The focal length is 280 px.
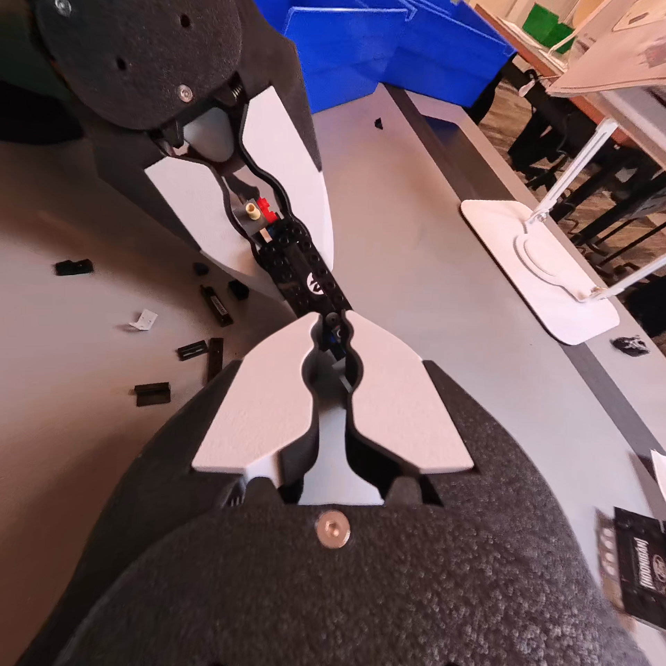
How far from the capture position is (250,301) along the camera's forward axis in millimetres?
207

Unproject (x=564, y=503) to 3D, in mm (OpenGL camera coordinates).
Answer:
(177, -130, -213)

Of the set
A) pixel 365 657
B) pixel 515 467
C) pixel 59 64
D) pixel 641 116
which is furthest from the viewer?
pixel 641 116

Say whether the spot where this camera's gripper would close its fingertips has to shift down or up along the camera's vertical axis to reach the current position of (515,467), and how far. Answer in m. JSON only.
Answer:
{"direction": "down", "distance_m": 0.039}

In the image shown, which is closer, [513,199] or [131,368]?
[131,368]

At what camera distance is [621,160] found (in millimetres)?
1353

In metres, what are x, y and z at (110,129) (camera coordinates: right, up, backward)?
(-0.095, 0.087, -0.120)

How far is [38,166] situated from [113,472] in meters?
0.225

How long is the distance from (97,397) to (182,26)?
174 mm

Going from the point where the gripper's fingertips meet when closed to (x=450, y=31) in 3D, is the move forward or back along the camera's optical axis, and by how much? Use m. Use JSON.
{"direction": "forward", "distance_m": 0.303}

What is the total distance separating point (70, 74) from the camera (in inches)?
4.22

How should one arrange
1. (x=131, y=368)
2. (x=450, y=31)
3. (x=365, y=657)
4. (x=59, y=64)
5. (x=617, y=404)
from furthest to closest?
(x=450, y=31) > (x=617, y=404) > (x=131, y=368) > (x=59, y=64) > (x=365, y=657)

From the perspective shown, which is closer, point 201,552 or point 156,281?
point 201,552

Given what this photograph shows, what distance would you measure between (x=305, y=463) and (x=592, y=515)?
27.6cm

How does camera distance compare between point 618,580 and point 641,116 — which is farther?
point 641,116

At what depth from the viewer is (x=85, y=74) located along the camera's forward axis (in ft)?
0.355

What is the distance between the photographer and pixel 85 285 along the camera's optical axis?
17.4 centimetres

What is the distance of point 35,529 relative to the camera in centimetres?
12.1

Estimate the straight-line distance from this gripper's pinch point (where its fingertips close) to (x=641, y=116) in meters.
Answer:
0.323

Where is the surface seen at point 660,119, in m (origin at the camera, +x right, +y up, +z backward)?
(0.264, 0.172, -0.226)

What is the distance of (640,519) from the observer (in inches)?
8.01

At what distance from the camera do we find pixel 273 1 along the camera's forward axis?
42.2 centimetres

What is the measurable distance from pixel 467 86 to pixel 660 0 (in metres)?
0.386

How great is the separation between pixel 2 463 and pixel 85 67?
0.171 meters

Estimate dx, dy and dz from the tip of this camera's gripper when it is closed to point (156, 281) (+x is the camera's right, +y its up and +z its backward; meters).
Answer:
(-0.120, 0.027, -0.046)

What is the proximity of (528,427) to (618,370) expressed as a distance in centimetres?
18.6

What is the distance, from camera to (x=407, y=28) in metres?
0.428
